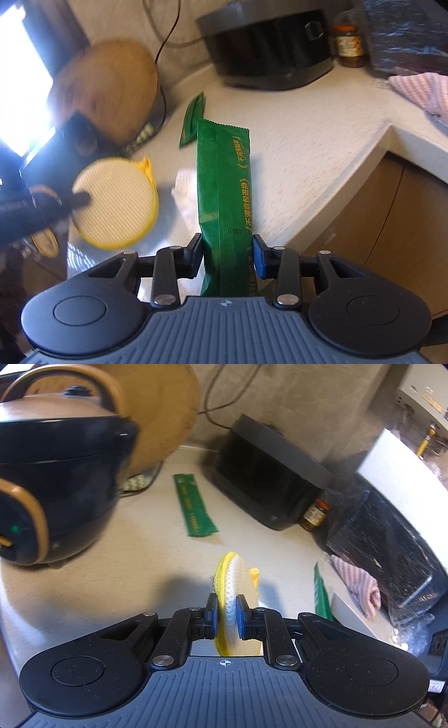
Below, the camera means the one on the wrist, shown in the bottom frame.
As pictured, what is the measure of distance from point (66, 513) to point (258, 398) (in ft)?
2.640

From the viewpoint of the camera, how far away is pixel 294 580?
1.450 ft

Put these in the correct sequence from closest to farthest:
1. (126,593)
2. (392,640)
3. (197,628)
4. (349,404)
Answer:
(197,628) → (126,593) → (392,640) → (349,404)

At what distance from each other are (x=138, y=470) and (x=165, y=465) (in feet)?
0.686

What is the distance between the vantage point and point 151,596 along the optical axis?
9.94 inches

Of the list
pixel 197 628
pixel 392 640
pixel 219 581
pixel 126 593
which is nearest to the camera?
pixel 197 628

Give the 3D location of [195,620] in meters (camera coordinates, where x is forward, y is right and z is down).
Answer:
(0.096, -0.015, 0.035)

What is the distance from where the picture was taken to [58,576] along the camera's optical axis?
0.193 metres

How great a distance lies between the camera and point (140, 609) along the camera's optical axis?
0.230 m

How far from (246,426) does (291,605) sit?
0.469 m

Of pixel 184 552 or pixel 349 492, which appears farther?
pixel 349 492

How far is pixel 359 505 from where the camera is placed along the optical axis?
0.541 meters

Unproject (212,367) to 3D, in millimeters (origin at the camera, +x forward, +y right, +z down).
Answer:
(429, -41, -510)

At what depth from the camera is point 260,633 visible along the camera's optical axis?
98 mm

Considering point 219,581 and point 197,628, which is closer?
point 197,628

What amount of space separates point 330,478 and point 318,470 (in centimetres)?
7.8

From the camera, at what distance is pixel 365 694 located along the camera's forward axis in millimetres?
37

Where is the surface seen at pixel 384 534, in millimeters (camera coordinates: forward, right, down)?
(503, 477, -40)

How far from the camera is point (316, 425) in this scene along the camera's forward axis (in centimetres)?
66.1

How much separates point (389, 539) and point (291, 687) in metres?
0.652

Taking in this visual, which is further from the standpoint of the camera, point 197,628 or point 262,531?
point 262,531

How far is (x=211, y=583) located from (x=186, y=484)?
0.294 meters

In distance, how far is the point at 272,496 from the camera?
53.2 centimetres
